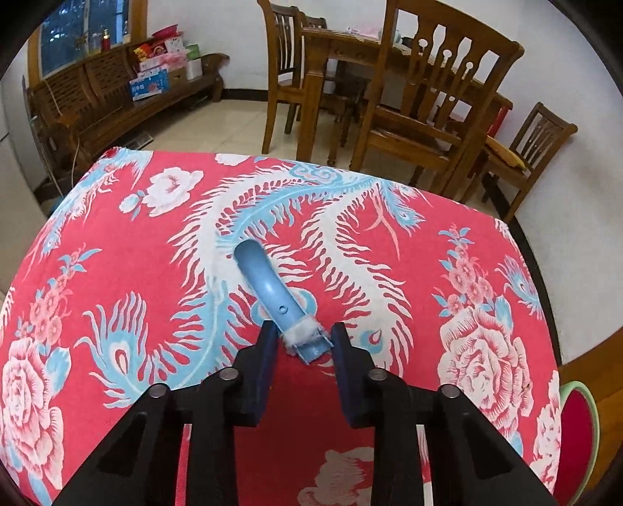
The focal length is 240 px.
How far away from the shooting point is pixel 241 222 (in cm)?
17.5

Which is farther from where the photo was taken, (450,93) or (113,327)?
(450,93)

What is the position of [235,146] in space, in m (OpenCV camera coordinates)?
(-0.444, -0.756, 1.332)

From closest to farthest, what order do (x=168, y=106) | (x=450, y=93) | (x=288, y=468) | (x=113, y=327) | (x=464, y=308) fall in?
(x=288, y=468) < (x=113, y=327) < (x=464, y=308) < (x=450, y=93) < (x=168, y=106)

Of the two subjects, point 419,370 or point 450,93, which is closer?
point 419,370

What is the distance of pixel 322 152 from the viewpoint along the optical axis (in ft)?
4.341

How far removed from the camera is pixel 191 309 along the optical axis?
0.425 ft

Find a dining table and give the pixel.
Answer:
[343, 47]

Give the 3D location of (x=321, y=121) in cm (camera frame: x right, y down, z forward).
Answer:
(12.2, -114.3, 164.6)

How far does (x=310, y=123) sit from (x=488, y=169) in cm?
91.0

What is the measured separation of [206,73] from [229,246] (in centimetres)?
248.6

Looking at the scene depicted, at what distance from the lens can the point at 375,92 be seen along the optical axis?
0.572 meters

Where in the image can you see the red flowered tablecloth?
(156, 273)

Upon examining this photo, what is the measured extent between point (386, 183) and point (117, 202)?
27.8 centimetres

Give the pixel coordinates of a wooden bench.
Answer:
[117,97]

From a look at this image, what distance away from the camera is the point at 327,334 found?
126mm

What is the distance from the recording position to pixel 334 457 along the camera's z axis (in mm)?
92

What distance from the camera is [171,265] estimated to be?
0.145 meters

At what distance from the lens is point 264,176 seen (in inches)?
8.42

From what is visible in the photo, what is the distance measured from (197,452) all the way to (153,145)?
1864 mm
